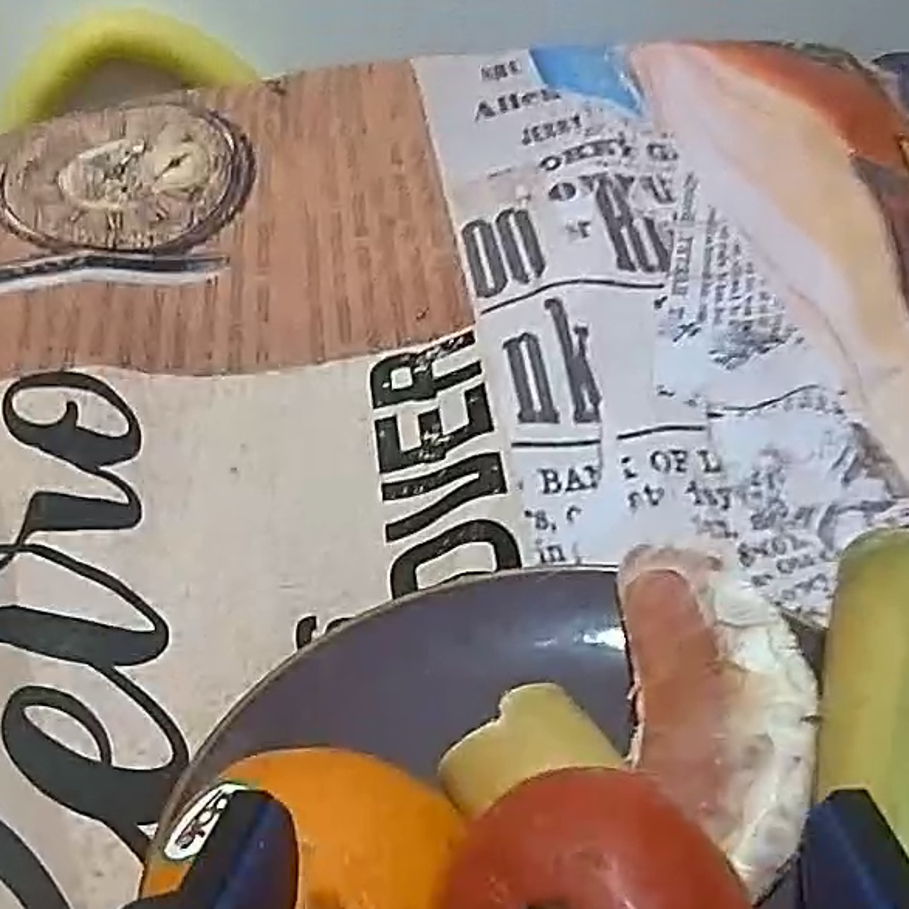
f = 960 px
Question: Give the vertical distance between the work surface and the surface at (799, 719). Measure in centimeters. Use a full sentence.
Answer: Relative to the work surface, the height of the surface at (799, 719) is 2.6 centimetres.

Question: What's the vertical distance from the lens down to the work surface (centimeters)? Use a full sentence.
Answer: The camera is 20.2 centimetres above the work surface.

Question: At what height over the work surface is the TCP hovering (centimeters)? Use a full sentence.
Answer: The fingertips are 8.2 centimetres off the work surface.

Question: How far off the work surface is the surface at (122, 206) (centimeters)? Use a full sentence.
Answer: The surface at (122, 206) is 2.5 centimetres above the work surface.

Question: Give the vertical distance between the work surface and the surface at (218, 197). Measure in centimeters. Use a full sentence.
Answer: Relative to the work surface, the height of the surface at (218, 197) is 1.8 centimetres.

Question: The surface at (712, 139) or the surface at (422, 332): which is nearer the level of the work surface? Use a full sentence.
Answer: Of the surface at (712, 139) and the surface at (422, 332), the surface at (422, 332) is lower.

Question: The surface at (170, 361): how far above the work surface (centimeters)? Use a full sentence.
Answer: Measured up from the work surface, the surface at (170, 361) is at 0.0 centimetres.

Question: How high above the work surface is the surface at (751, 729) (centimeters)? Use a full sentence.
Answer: The surface at (751, 729) is 2.2 centimetres above the work surface.

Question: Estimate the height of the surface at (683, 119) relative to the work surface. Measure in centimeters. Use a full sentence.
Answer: The surface at (683, 119) is 3.3 centimetres above the work surface.

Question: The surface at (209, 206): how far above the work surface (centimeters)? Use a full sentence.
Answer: The surface at (209, 206) is 1.7 centimetres above the work surface.

